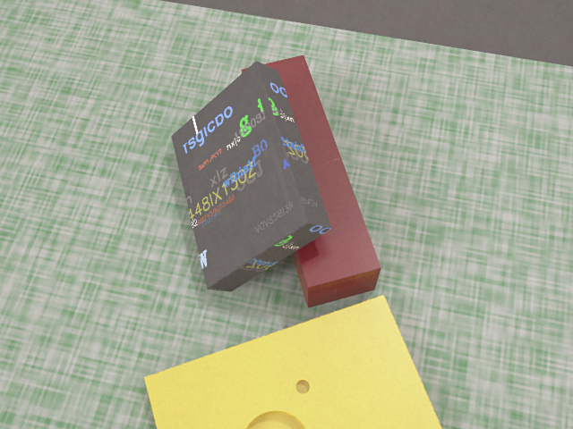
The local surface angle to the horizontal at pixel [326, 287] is 89 degrees.
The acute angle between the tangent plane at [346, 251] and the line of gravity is 90 degrees.
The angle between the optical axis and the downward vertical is 26 degrees.
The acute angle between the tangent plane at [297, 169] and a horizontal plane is 48 degrees.
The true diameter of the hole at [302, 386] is 7 millimetres.
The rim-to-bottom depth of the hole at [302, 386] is 3 millimetres.
